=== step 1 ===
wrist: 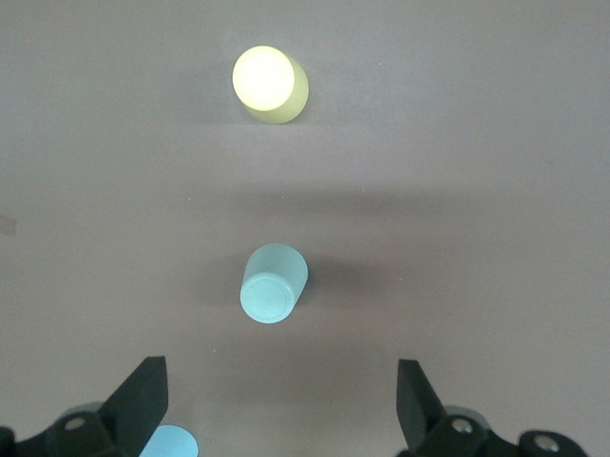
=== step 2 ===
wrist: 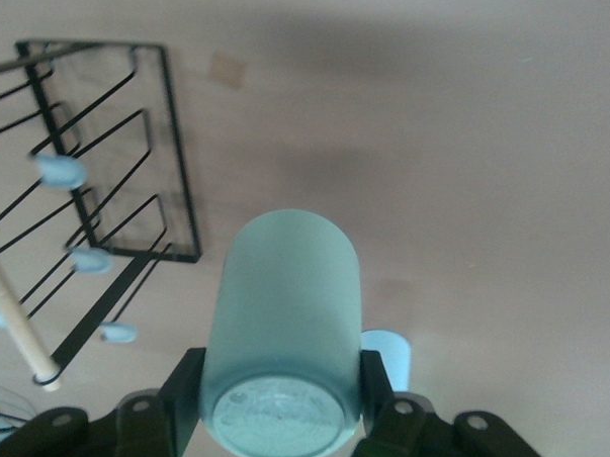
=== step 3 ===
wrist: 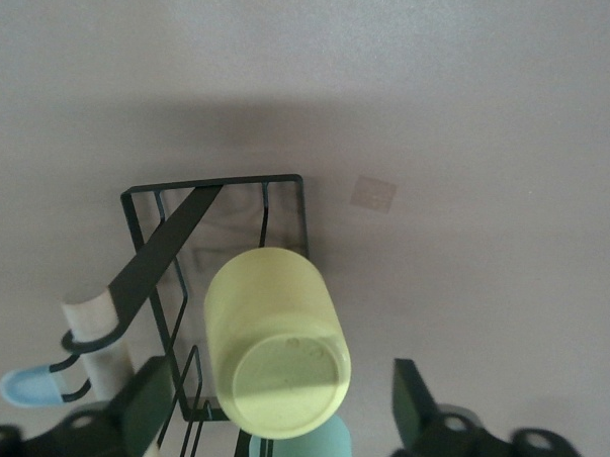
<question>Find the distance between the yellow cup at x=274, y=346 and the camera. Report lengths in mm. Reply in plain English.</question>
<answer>I'd say 159 millimeters.</answer>
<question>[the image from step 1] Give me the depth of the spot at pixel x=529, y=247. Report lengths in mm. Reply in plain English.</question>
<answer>About 459 millimeters from the camera.</answer>
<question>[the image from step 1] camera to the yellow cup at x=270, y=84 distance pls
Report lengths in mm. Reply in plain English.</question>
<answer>I'd estimate 354 millimeters.</answer>
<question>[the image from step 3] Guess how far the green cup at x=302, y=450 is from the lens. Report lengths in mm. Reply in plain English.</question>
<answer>Roughly 248 millimeters from the viewpoint.</answer>
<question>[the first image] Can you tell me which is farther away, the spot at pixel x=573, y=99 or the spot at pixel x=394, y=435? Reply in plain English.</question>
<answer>Probably the spot at pixel x=394, y=435.</answer>
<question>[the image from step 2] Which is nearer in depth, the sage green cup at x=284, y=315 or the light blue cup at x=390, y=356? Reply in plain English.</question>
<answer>The sage green cup.</answer>
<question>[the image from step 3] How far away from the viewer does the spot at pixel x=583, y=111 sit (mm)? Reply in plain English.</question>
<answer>Somewhere near 261 millimeters.</answer>
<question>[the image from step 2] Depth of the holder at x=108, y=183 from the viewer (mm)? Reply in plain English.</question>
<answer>416 millimeters.</answer>
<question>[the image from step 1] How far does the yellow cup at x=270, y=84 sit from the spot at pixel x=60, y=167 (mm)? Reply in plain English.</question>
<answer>Approximately 288 millimeters.</answer>
